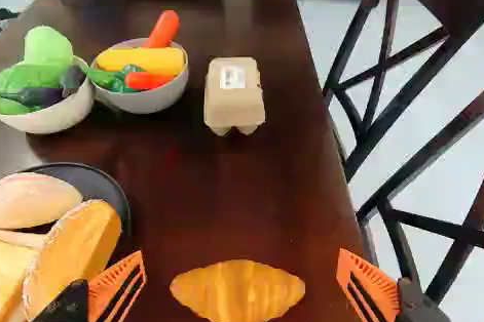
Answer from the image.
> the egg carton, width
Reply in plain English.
Maybe 3.6 inches.
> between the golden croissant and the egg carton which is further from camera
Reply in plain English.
It would be the egg carton.
